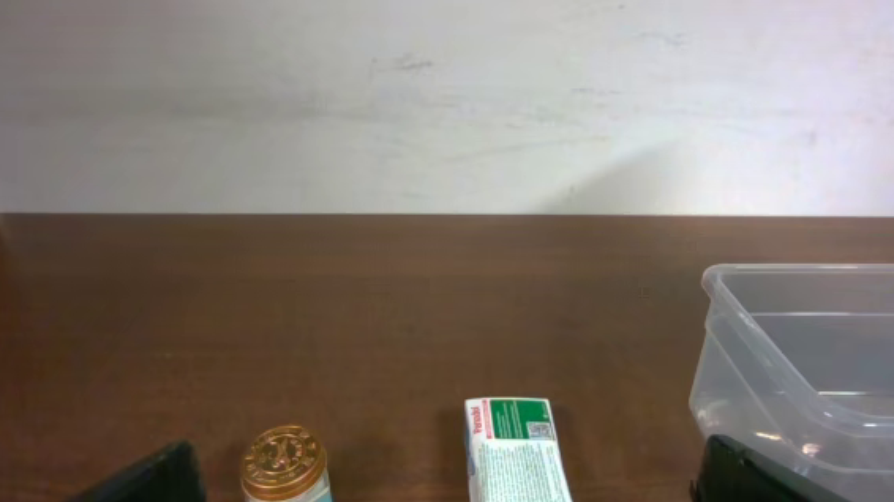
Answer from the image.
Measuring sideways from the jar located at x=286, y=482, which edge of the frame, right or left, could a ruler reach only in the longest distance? right
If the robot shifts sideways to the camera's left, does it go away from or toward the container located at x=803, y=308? away from
